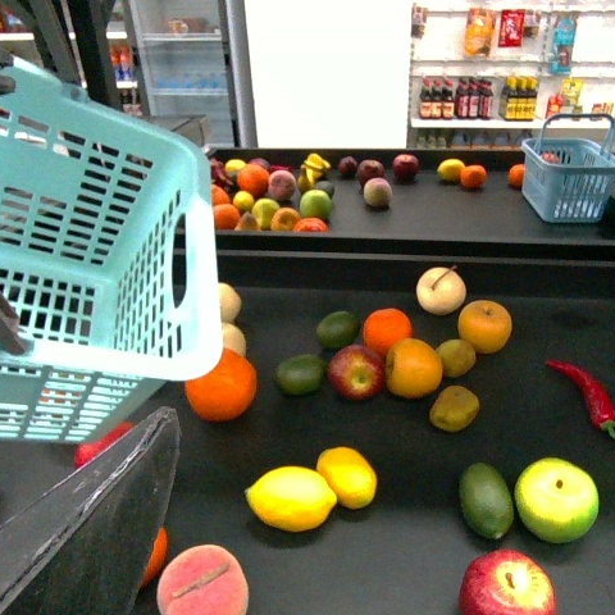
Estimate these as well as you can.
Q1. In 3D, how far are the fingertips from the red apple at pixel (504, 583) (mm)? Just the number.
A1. 419

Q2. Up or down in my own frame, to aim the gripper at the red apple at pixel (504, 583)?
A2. down

